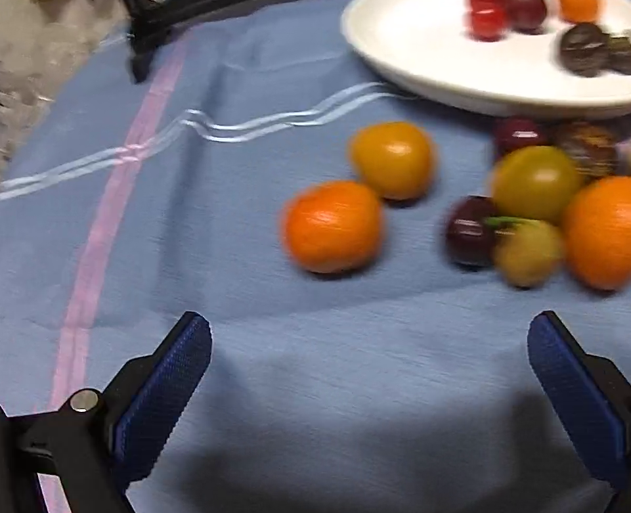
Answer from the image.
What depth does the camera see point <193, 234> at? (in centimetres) 20.0 cm.
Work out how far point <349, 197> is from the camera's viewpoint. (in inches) 6.2 in.
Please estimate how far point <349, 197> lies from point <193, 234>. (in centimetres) 8.8 cm.
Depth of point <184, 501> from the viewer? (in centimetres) 12.7 cm.
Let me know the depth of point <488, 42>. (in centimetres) 25.2 cm.
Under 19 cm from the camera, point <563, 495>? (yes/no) Yes.
